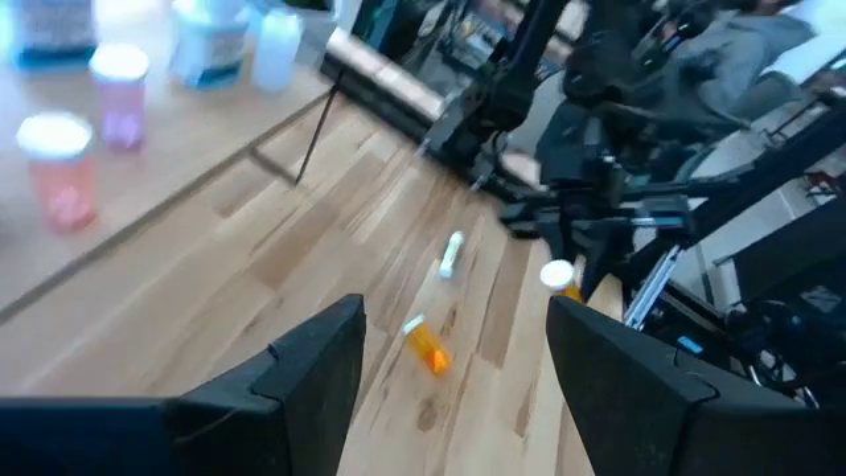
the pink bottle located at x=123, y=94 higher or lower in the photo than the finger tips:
Higher.
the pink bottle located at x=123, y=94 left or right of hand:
Left.
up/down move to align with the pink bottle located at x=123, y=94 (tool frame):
Up 5.2 centimeters.
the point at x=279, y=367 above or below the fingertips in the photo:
Below.
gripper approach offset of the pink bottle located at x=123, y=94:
17.2 centimeters.
